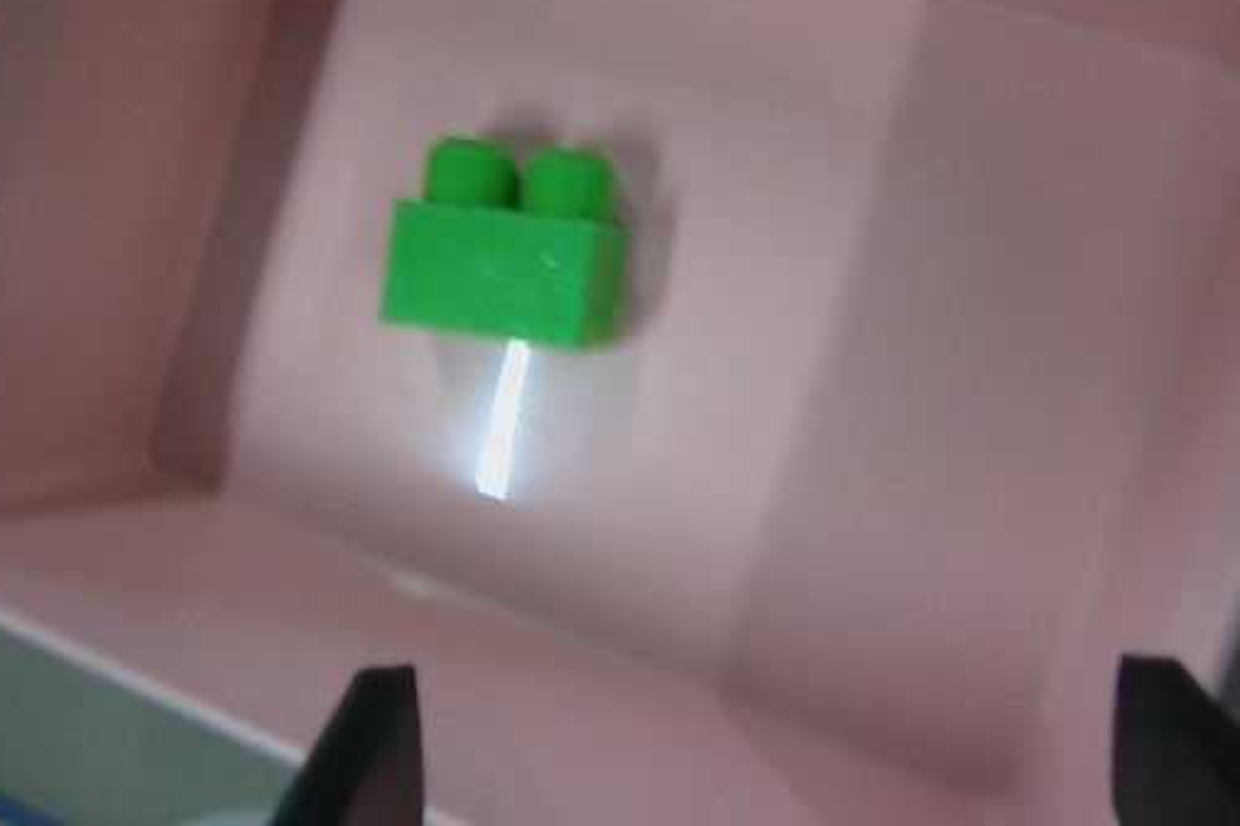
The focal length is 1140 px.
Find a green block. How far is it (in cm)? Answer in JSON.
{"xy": [506, 258], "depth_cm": 32.4}
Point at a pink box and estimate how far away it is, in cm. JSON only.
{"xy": [1018, 143], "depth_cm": 32.3}
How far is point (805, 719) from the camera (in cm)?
34.0
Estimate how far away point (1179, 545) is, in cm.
25.8
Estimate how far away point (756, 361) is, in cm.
34.2
